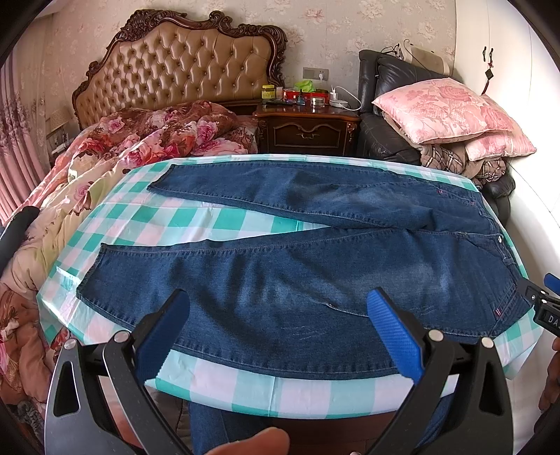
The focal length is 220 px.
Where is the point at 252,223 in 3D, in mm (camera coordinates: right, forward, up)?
(-47, 394, 13)

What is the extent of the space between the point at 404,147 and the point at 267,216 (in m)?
0.652

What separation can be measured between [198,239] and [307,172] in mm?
283

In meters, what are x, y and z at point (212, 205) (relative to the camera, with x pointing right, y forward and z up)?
(-0.141, 0.444, 0.055)

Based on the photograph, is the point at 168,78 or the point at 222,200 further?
the point at 168,78

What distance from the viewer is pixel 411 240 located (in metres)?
0.325

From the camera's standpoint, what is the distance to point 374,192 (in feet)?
1.385

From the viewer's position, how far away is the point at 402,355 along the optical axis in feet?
0.220

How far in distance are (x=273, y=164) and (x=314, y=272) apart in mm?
330

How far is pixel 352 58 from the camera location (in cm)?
103.0

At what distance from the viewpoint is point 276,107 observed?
107.0 centimetres

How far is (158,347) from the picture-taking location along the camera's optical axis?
0.071m

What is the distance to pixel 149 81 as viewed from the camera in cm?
111.5

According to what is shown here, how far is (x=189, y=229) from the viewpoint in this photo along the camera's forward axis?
0.396 metres

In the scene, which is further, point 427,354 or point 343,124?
point 343,124

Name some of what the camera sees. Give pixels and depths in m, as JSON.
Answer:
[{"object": "desk", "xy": [245, 385], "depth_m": 0.208}]

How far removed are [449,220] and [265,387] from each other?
44.6 centimetres

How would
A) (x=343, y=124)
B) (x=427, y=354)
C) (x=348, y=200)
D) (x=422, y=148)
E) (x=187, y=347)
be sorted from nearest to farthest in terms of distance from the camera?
(x=427, y=354) < (x=187, y=347) < (x=348, y=200) < (x=422, y=148) < (x=343, y=124)
